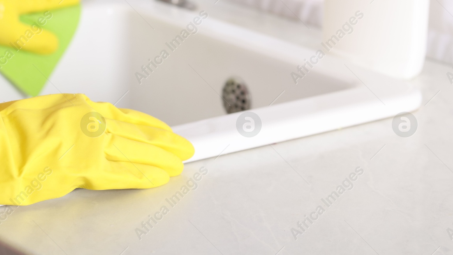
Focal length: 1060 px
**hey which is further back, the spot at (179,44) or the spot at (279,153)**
the spot at (179,44)

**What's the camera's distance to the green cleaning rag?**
1.245 m

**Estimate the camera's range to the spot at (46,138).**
0.908 m

